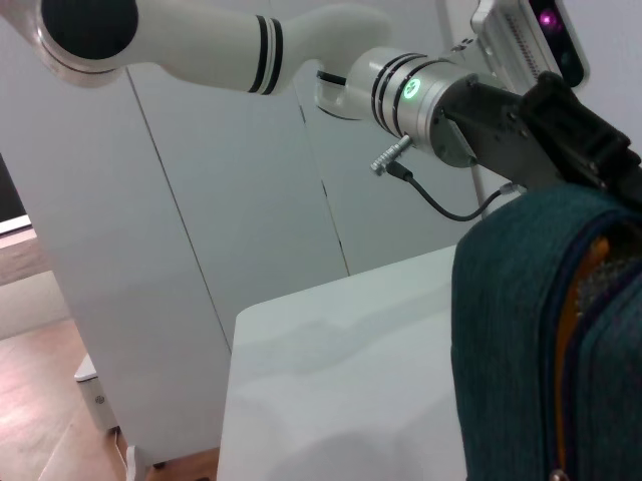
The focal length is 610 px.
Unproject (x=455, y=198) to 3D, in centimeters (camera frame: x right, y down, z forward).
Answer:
(32.2, -10.9, 152.7)

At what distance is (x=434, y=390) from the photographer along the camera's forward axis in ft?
1.57

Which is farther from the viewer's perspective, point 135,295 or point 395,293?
point 135,295

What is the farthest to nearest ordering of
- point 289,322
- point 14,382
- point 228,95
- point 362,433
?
1. point 14,382
2. point 228,95
3. point 289,322
4. point 362,433

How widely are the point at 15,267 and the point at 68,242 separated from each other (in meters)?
2.80

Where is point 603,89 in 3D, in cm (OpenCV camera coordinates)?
(37.6, -20.9, 83.8)

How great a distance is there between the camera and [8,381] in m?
2.57

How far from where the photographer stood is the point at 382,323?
24.46 inches

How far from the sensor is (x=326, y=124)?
1.49 m

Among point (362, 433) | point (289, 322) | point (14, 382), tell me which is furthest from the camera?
point (14, 382)

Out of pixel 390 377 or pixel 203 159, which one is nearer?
pixel 390 377

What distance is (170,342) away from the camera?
1665mm

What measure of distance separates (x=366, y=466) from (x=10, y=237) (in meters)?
4.48

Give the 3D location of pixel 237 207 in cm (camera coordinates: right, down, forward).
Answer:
(-23.3, -8.8, 155.8)

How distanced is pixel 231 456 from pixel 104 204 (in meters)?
1.24

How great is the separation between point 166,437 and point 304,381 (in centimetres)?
135.1

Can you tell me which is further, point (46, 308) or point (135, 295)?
point (46, 308)

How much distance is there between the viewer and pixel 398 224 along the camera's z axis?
1554 mm

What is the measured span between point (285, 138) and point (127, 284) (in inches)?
22.65

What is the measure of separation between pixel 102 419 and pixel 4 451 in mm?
431

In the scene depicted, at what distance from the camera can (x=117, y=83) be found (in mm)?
1474

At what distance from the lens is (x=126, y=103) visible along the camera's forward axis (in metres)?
1.49

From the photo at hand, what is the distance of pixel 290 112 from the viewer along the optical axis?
148.7 cm
